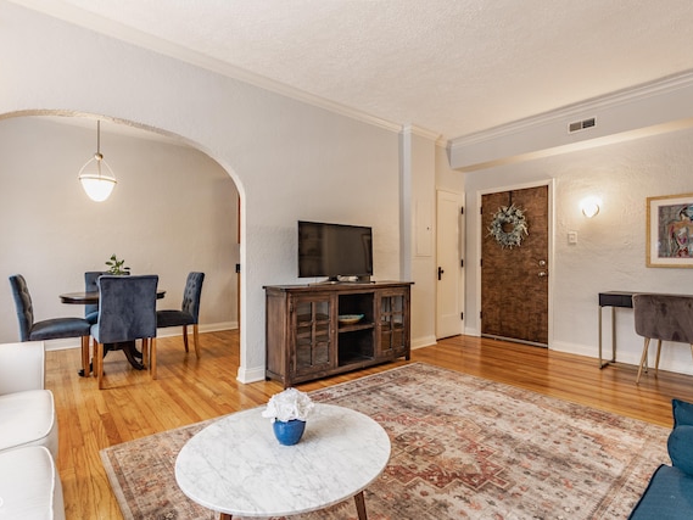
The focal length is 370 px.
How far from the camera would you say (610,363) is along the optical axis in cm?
391

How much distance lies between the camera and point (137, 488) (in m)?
1.82

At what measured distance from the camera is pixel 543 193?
4.62 metres

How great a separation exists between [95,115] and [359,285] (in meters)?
2.48

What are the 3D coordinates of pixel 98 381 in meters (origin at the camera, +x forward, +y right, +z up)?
(3.34, -2.17, -1.07)

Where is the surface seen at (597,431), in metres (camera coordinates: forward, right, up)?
(2.33, 1.61, -1.10)

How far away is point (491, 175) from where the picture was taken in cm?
516

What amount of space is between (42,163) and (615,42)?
5.86 m

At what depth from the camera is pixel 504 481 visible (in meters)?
1.83

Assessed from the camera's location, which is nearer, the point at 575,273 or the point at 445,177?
the point at 575,273

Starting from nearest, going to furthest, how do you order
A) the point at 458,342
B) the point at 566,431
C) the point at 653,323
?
the point at 566,431 → the point at 653,323 → the point at 458,342

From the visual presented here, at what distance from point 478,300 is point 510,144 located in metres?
2.15

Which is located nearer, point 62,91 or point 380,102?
point 62,91

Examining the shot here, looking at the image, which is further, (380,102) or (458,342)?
(458,342)

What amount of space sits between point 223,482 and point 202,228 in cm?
486

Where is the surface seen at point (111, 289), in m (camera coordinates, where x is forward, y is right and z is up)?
(3.20, -1.97, -0.25)

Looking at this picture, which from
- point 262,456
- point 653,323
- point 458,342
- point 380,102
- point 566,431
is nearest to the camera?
point 262,456

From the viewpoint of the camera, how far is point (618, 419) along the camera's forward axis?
2506 millimetres

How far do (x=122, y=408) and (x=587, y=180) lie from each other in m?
5.07

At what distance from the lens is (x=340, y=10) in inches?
99.1

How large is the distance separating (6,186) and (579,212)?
21.4 ft

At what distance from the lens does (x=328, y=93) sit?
377 cm

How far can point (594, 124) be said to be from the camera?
3.91 meters
